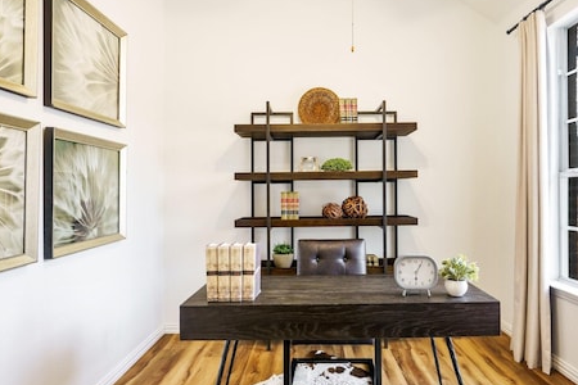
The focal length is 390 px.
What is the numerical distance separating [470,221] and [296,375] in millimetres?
2071

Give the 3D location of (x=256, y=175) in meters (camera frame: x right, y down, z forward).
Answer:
(-0.26, -0.14, 3.30)

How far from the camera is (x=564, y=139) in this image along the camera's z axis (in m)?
2.69

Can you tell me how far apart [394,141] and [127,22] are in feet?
7.60

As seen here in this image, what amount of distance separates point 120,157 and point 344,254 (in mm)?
1688

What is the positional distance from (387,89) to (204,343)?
8.95ft

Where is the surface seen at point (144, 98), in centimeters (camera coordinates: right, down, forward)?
(-115, -76, 328)

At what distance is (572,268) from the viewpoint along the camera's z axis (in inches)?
105

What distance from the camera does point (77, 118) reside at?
236 cm

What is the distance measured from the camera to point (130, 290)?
9.81ft

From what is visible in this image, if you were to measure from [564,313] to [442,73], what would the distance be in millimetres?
2204

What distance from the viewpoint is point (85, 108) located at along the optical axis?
240 cm

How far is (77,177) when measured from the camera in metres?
2.32

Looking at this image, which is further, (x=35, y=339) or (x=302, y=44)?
(x=302, y=44)

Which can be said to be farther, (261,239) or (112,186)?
(261,239)

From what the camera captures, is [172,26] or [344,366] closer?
[344,366]

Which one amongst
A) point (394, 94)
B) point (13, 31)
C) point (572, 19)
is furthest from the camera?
point (394, 94)

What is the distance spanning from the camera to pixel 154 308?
3.45m

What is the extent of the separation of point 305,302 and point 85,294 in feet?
4.55

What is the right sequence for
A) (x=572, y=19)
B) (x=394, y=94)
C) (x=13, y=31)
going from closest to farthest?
(x=13, y=31), (x=572, y=19), (x=394, y=94)

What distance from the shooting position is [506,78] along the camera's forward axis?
3.24m

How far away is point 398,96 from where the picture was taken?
3556 mm

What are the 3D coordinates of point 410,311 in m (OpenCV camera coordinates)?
(0.55, 0.54, 1.75)
